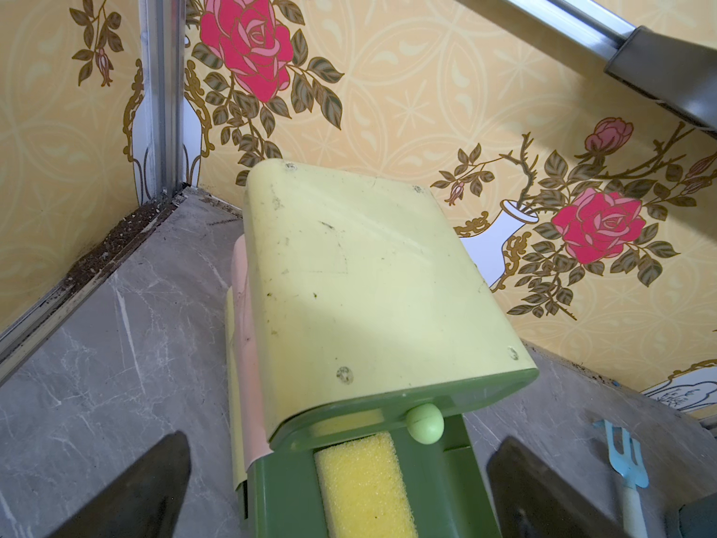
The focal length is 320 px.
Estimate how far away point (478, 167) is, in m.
0.45
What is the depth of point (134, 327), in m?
0.37
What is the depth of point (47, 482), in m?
0.27
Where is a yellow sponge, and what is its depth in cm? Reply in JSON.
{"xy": [373, 534], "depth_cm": 24.1}
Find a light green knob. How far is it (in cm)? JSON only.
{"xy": [423, 419], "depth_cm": 19.9}
